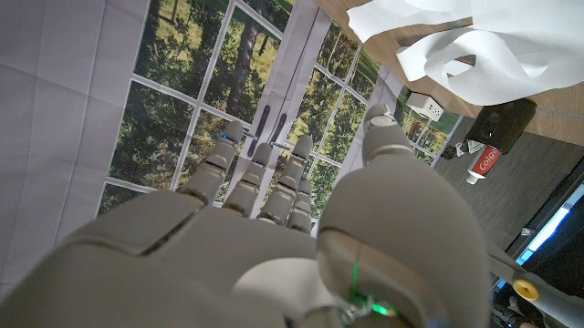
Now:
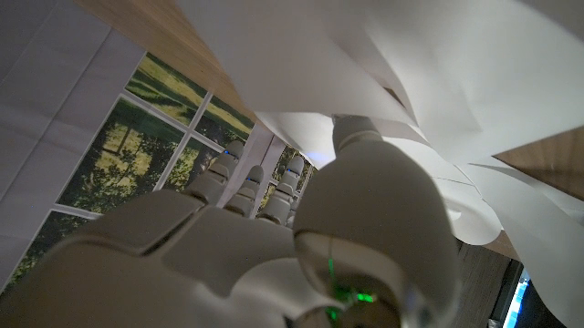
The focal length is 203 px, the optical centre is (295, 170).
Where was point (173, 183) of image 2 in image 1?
[225, 61]
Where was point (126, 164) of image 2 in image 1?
[181, 35]
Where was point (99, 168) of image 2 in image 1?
[159, 38]
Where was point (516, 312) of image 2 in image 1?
[557, 223]
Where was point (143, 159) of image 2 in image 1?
[195, 31]
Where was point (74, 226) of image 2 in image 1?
[151, 97]
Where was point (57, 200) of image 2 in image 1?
[134, 70]
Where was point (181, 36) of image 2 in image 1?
out of view
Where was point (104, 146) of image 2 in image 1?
[159, 12]
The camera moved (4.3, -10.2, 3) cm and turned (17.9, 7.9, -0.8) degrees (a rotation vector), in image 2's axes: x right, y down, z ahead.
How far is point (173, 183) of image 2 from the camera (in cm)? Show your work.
In image 1: (225, 61)
Lens distortion: small, but non-square pixels can throw off triangulation
Depth by eye ≈ 41.3 cm
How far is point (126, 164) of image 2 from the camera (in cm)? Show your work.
In image 1: (181, 35)
Lens distortion: small, but non-square pixels can throw off triangulation
Depth by eye ≈ 36.4 cm
